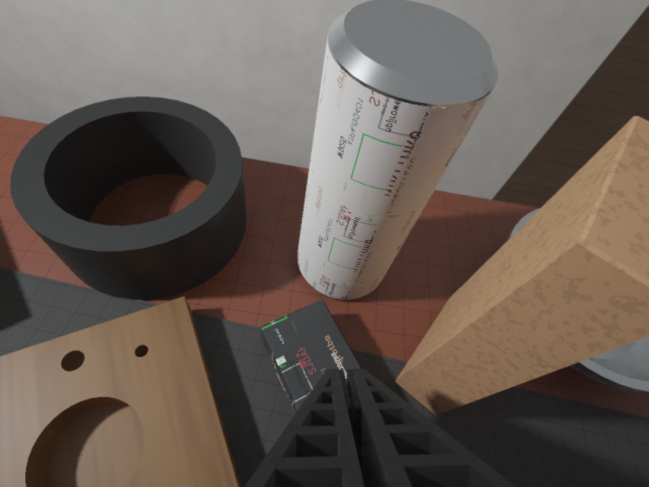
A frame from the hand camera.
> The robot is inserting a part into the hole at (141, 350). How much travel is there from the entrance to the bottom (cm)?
1 centimeter
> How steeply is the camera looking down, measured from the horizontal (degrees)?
56 deg
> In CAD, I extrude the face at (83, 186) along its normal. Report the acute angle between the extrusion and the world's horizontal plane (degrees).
0 deg
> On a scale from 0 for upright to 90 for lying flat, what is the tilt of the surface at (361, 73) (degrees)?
44 deg
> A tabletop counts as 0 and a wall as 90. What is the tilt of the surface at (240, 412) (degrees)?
0 deg
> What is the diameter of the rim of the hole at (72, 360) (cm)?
1 centimeter
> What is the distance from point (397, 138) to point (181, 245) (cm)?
11 centimeters
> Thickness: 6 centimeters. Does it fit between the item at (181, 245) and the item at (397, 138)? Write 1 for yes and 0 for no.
0
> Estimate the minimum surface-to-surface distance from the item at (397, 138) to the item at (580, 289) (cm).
4 centimeters
